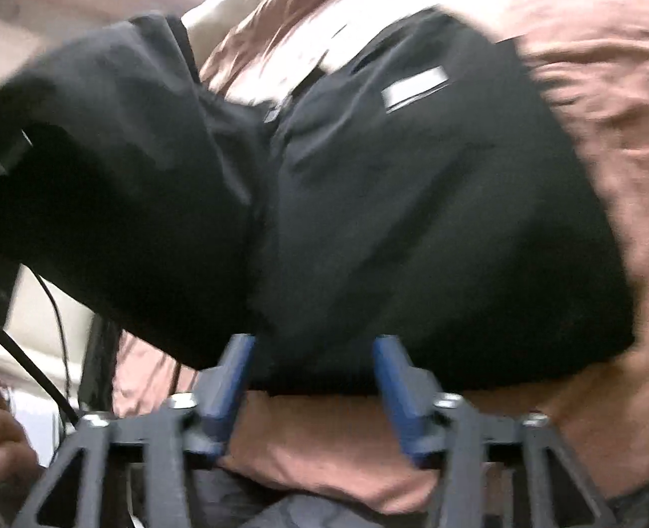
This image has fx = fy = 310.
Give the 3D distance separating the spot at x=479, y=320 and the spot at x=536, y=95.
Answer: 13 cm
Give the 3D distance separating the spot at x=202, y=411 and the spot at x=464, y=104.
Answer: 19 cm
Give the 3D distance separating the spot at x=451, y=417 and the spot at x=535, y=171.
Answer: 12 cm
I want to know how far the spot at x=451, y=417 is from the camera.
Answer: 7 cm
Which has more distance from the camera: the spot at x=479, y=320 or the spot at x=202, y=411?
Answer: the spot at x=479, y=320
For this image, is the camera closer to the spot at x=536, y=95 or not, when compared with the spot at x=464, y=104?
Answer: yes
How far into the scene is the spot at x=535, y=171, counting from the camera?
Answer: 12 cm
